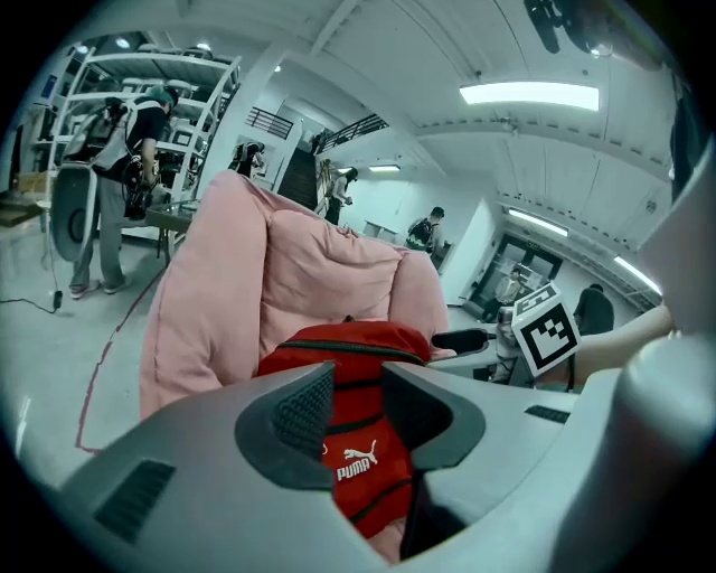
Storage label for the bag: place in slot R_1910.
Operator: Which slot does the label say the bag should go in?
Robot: The label says the bag should go in slot R_1910.
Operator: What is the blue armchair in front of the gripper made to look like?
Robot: The armchair in front of the gripper is pink, not blue, and it looks soft and padded.
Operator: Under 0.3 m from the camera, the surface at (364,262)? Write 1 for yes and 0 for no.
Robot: 0
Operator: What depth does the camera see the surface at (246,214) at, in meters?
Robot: 0.25
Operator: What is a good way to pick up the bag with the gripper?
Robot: Pinch a fold of its fabric and lift gently.
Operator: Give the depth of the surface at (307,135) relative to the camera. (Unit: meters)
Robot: 5.10
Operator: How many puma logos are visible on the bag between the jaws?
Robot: One
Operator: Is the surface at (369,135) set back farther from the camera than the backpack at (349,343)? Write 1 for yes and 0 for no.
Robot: 1
